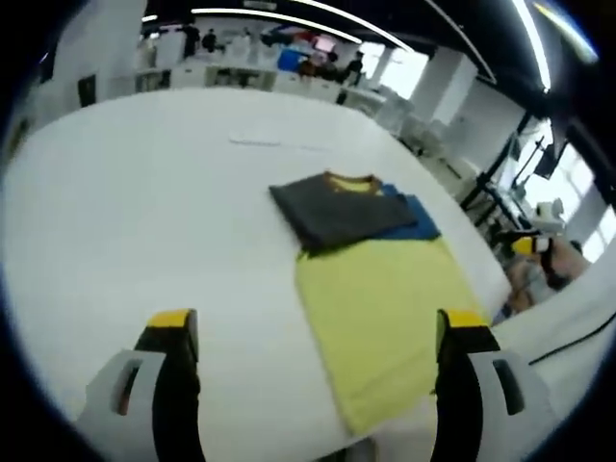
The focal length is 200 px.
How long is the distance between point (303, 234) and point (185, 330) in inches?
8.48

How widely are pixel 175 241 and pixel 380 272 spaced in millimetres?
298

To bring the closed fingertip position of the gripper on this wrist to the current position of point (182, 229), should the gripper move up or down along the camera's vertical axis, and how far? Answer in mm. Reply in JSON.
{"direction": "up", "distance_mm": 47}

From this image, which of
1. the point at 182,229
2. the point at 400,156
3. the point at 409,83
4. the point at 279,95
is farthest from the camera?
the point at 409,83

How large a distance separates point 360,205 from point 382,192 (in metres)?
0.101

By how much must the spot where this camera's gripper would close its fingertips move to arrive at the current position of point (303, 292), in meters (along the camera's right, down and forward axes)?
(-0.012, 0.029, 0.115)

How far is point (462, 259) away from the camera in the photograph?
404 millimetres

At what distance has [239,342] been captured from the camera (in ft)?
0.576

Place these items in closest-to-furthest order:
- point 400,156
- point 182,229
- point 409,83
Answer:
point 182,229 → point 400,156 → point 409,83

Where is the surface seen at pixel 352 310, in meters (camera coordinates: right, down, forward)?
(0.047, 0.106, 0.243)

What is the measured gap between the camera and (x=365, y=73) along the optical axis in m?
2.786

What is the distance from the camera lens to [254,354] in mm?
172

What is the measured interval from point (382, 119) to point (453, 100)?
2700 mm

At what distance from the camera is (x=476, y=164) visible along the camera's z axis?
325.9 centimetres

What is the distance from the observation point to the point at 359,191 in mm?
430

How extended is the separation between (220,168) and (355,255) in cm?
28.7

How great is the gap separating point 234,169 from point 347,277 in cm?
27.8

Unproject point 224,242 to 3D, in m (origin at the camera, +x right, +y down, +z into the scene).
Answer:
(-0.120, 0.020, 0.250)

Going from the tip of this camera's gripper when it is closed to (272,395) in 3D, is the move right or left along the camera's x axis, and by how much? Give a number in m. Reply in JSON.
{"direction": "left", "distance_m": 0.040}

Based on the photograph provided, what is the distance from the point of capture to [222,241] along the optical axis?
250 millimetres

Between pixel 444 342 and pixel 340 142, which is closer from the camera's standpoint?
pixel 444 342

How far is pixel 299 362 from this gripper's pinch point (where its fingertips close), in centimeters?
10.9

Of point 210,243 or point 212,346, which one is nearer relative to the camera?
point 212,346

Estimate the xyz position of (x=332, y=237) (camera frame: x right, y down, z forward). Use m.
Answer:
(0.024, 0.015, 0.294)

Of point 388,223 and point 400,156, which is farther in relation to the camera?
point 400,156

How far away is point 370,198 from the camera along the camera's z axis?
16.51 inches

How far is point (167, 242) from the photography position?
21.8cm
